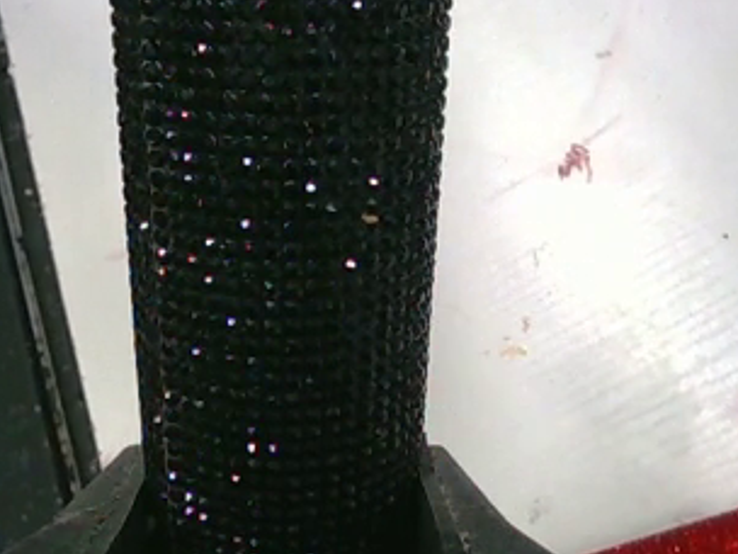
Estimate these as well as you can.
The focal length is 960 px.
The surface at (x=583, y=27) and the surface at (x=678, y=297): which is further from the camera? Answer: the surface at (x=583, y=27)
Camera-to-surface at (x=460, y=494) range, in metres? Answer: approximately 0.118 m
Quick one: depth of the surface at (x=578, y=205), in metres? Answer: approximately 0.374 m
